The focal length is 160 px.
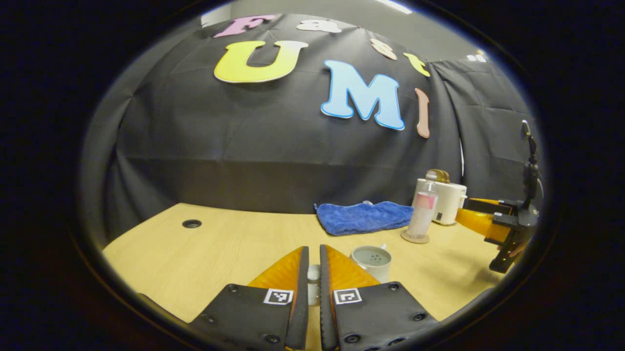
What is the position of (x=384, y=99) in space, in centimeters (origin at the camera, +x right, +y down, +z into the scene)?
(31.1, -39.8, 53.1)

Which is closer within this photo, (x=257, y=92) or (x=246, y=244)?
(x=246, y=244)

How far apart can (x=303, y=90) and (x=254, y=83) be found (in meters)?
0.18

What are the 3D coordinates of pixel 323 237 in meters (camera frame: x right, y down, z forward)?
(0.032, 0.166, 0.381)

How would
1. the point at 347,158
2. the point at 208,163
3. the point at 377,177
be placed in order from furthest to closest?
1. the point at 377,177
2. the point at 347,158
3. the point at 208,163

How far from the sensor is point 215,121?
407 millimetres

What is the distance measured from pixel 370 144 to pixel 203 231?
638 millimetres

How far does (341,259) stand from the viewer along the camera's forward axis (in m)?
0.11

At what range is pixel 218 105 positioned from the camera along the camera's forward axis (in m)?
0.40

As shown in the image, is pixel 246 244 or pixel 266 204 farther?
pixel 266 204

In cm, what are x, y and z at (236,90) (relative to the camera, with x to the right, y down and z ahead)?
(-25.8, -35.4, 40.3)

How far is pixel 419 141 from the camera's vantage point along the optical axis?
618mm

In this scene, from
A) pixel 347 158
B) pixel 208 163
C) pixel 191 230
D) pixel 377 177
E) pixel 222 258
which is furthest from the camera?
pixel 377 177

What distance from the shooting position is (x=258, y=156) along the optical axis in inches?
18.48

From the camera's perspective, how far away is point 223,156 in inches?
17.29

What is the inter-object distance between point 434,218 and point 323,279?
61.2cm

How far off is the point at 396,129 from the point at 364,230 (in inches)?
19.16

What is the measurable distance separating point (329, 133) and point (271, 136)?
0.646ft

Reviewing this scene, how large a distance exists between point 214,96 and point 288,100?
0.27 metres

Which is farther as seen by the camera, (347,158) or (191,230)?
(347,158)

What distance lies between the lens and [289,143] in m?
0.49

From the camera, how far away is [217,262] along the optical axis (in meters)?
0.21

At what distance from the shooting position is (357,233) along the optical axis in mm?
407
